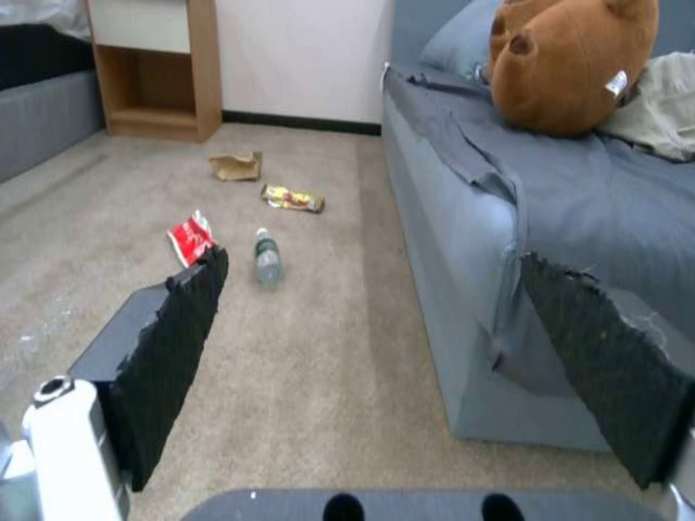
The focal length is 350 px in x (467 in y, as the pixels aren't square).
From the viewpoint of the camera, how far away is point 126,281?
0.780 m

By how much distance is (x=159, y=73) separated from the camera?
5.503ft

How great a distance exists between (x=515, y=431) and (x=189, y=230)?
0.809 meters

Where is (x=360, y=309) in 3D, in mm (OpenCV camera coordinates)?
(25, 79, 784)

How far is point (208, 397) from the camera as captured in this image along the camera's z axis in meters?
0.574

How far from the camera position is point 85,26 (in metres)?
1.355

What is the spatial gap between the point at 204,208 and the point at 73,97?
769 millimetres

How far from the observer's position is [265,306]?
757mm

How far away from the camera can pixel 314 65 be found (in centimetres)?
172.1

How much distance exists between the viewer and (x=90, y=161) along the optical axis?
4.159 ft

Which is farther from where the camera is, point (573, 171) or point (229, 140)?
point (229, 140)

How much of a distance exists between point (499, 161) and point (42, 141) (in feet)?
4.823

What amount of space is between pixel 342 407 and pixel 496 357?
0.269 meters

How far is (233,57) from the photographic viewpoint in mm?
1699

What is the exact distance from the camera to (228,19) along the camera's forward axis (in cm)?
163.9

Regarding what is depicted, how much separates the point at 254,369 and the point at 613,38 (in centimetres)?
75.4

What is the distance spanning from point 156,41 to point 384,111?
92.5 centimetres

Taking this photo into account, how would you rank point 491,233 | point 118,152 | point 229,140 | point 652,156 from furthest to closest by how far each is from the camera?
point 229,140 → point 118,152 → point 652,156 → point 491,233

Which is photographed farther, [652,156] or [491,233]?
[652,156]

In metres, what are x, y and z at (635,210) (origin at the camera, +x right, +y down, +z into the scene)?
(0.351, -0.047, 0.430)

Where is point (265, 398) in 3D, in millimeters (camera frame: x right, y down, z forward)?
(-139, 171, 585)

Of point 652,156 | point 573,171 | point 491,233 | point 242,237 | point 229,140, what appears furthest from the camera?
point 229,140
